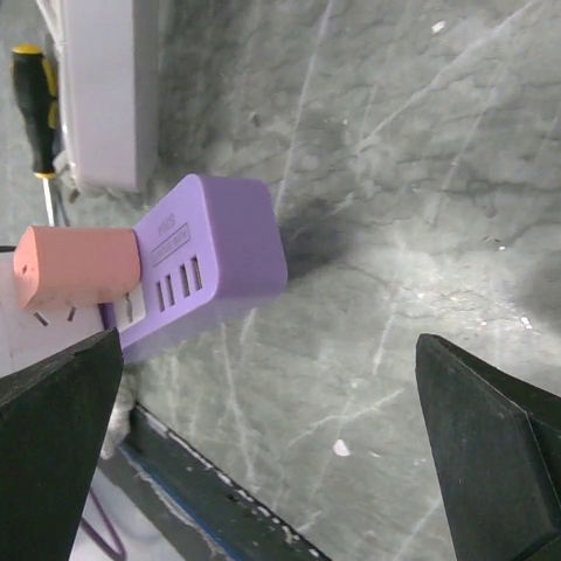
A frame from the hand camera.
Turn the picture upside down. Is the purple socket strip now to the left or right of the pink plug? left
If this photo were flipped horizontally, which side of the pink plug would the purple socket strip appear on, right or left? left
